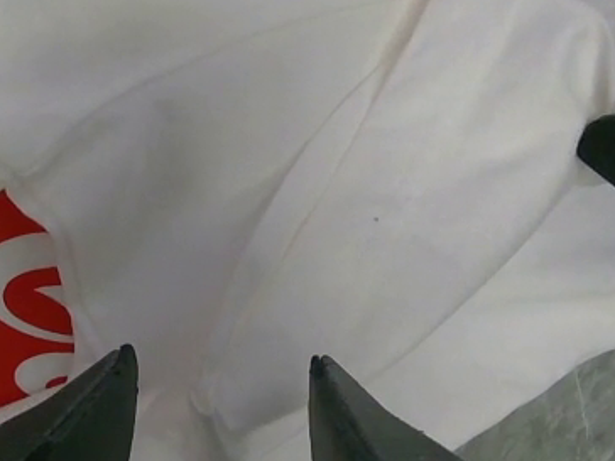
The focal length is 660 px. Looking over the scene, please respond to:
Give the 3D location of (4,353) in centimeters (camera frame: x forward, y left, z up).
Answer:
(16.9, 8.2, -3.3)

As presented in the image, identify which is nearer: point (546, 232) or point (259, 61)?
point (259, 61)

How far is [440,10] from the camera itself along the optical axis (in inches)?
9.04

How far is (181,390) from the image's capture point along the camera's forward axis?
0.201 meters

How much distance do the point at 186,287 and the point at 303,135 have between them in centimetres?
6.1

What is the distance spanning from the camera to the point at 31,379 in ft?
0.571

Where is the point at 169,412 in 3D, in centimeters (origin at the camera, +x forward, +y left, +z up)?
(20.0, 4.3, -5.7)

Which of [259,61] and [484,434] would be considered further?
[484,434]

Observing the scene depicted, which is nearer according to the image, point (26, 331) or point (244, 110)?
point (26, 331)

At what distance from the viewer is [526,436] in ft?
1.002

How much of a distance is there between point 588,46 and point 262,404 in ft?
0.491

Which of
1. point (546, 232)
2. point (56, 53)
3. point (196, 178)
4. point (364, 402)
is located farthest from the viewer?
point (546, 232)

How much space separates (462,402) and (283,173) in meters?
0.133

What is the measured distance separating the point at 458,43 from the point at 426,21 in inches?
0.50

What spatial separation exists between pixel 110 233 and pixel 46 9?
0.060 meters

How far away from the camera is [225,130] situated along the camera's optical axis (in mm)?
199

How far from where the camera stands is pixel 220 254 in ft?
0.663

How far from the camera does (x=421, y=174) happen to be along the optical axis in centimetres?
22.0

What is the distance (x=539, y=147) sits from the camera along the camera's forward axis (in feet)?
0.724

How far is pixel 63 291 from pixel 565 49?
0.550 ft

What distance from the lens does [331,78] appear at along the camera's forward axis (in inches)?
8.59

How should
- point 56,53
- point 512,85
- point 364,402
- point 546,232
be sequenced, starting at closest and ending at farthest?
point 364,402 → point 56,53 → point 512,85 → point 546,232

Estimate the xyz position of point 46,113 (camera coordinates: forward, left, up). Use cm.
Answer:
(17.0, 6.8, 3.0)
